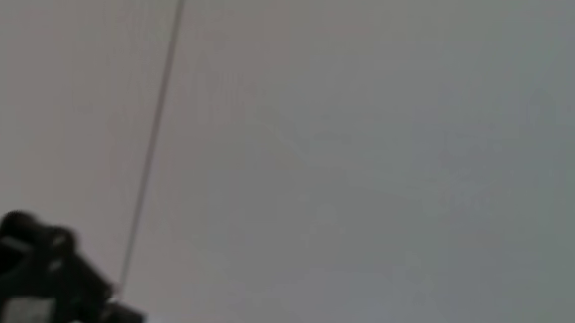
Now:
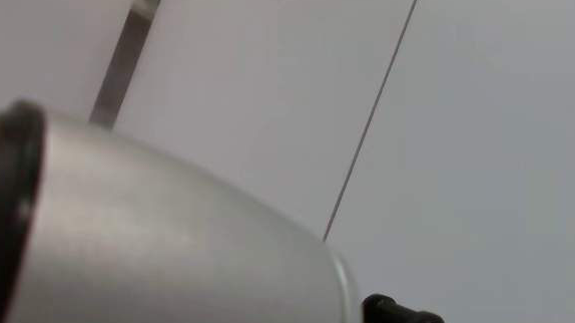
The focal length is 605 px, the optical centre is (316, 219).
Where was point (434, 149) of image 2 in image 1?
[263, 29]
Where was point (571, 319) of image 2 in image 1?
[405, 183]
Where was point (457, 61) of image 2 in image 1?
out of view
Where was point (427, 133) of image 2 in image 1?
[254, 12]
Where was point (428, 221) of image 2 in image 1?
[265, 105]
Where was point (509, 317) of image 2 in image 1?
[350, 190]
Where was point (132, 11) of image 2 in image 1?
out of view
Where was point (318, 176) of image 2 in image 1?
[147, 70]
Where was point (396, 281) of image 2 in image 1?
[241, 171]
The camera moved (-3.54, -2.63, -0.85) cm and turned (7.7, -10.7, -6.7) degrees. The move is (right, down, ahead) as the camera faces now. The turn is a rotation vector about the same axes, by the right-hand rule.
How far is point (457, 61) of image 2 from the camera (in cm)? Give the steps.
Match in image 1: out of view, so can't triangulate
Depth by eye ≈ 52.7 cm
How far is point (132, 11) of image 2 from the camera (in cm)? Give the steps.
Match in image 1: out of view, so can't triangulate
Depth by eye ≈ 77.3 cm
